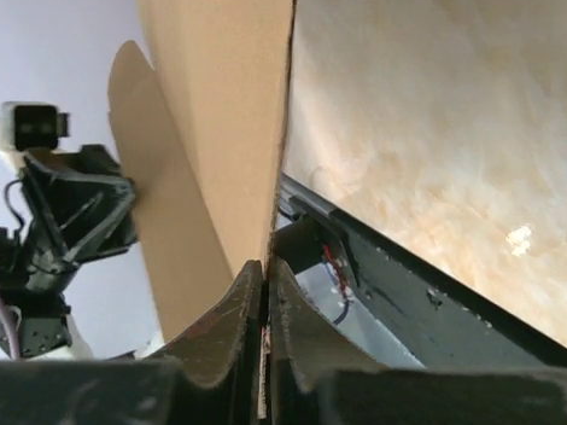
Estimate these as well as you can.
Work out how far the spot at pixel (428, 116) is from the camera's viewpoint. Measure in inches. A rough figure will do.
About 10in

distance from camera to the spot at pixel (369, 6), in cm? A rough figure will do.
About 26cm

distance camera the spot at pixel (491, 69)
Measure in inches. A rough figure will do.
About 8in

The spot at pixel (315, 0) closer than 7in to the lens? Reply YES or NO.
NO

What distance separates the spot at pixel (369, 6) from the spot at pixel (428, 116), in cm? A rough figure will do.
About 7cm

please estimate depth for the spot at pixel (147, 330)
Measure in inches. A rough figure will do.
About 35in

